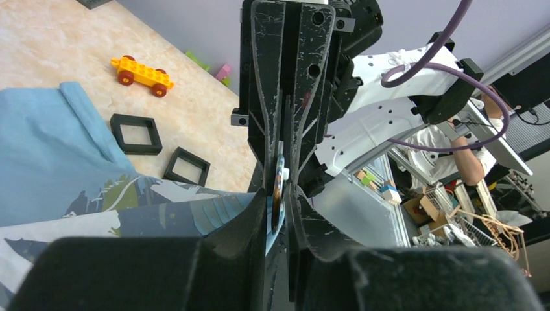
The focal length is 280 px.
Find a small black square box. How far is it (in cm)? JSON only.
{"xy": [119, 119], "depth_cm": 47.5}
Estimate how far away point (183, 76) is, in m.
0.673
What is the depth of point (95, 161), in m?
0.402
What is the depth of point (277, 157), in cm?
16.0
